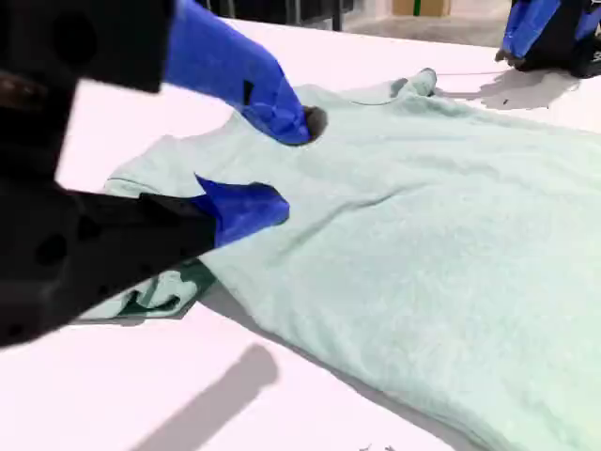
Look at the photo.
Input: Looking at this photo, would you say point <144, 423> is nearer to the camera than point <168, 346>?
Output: yes
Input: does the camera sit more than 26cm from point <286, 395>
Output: no
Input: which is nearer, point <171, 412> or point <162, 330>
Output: point <171, 412>
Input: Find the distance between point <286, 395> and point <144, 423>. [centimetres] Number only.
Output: 4.4
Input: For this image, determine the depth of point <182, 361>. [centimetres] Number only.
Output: 14.2
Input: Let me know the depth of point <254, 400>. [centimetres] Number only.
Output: 13.1
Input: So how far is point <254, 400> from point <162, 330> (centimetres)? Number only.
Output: 4.7
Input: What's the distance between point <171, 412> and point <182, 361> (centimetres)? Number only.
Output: 1.8
